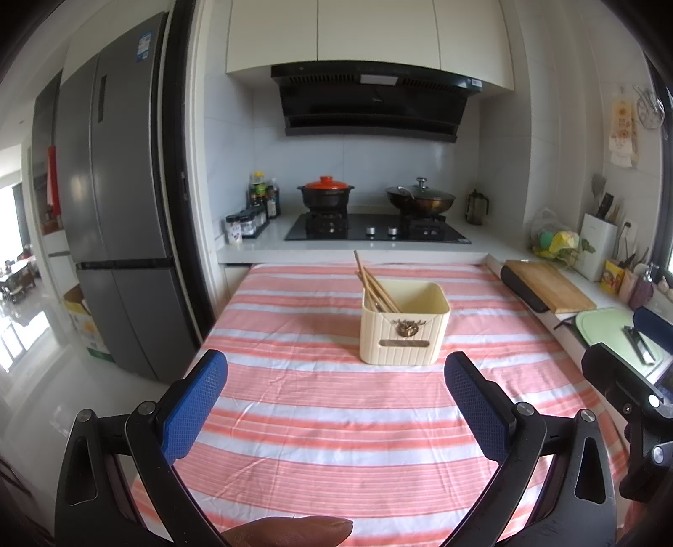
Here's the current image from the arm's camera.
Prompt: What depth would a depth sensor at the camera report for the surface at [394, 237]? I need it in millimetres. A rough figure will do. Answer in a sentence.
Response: The surface at [394, 237] lies at roughly 988 mm from the camera.

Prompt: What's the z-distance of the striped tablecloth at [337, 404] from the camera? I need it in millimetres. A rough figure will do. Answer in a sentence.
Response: The distance between the lens and the striped tablecloth at [337, 404] is 399 mm.

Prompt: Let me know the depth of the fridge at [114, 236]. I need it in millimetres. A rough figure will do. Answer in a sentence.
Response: In this image, the depth of the fridge at [114, 236] is roughly 809 mm.

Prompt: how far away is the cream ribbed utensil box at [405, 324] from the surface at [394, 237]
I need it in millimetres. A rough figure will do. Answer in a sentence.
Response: Measured in 3D, the distance from the surface at [394, 237] to the cream ribbed utensil box at [405, 324] is 616 mm.

